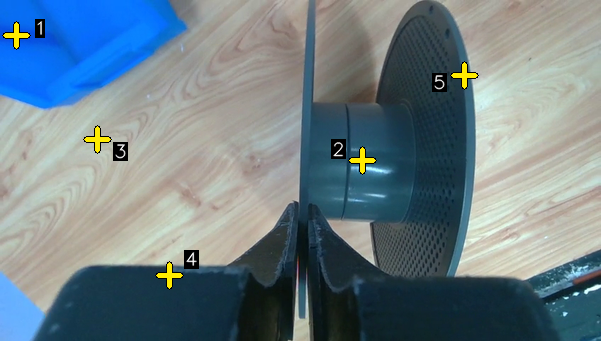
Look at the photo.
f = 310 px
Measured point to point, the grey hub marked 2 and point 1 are 33.0 centimetres apart.
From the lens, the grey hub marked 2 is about 17.0 centimetres away.
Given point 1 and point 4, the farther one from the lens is point 1.
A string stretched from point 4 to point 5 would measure 13.0 centimetres.
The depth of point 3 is 34.7 centimetres.
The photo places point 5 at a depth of 12.4 centimetres.
